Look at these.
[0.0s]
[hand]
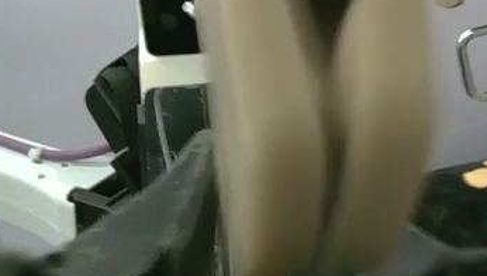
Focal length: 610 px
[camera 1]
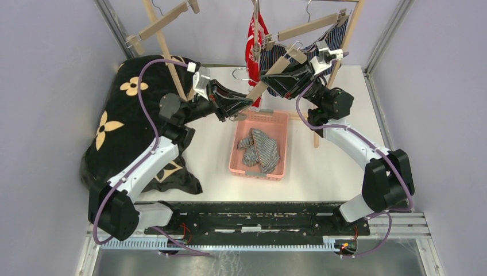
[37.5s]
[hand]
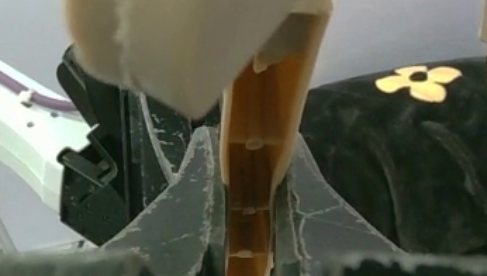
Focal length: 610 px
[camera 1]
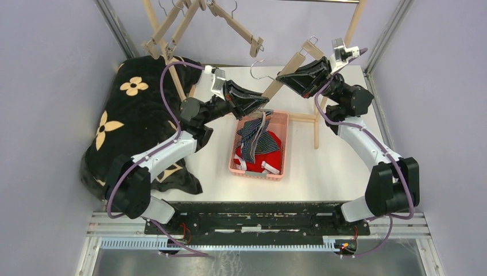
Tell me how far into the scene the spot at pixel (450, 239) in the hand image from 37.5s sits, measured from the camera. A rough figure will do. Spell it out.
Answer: Sixty-four centimetres.
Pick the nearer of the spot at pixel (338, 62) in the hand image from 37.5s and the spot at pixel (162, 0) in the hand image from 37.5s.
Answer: The spot at pixel (162, 0) in the hand image from 37.5s.
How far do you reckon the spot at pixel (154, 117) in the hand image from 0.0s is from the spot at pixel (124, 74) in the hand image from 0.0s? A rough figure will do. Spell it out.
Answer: Eight centimetres.
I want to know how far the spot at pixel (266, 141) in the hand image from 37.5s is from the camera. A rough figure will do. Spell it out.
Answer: Ten centimetres.
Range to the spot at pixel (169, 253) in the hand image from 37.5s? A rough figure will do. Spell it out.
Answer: Eight centimetres.
